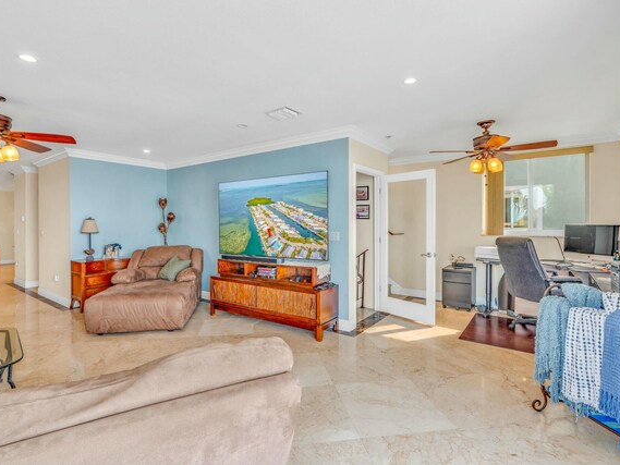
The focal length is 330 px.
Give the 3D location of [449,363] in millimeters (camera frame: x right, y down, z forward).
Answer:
(1298, 1221, 3087)

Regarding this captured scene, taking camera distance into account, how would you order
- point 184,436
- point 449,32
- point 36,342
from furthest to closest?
point 36,342 → point 449,32 → point 184,436

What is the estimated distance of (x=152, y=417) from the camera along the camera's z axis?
2.88 feet

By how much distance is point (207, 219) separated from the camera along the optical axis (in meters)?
5.39

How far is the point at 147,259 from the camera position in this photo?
16.5ft

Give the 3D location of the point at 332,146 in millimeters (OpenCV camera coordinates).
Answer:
(278, -1061, 4031)

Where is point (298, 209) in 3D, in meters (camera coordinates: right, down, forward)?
(-0.16, -0.30, 4.29)

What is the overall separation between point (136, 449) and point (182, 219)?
5275mm

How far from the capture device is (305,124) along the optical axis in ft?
12.3

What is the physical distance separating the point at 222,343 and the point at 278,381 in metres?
0.23

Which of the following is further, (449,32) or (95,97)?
(95,97)

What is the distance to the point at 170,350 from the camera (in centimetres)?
334

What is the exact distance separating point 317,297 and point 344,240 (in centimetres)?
79

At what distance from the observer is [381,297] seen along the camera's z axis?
4.73m

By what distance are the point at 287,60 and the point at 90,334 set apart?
3699mm

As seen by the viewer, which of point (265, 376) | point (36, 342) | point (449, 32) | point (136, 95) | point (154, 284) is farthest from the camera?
point (154, 284)

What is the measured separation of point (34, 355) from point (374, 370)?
329 centimetres

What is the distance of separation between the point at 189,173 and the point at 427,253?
13.4ft

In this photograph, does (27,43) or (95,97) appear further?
(95,97)

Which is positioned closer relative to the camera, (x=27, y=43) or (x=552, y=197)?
(x=27, y=43)

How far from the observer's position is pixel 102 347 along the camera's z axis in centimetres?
337

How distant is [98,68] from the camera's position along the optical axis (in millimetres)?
2366

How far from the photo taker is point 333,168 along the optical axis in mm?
4016
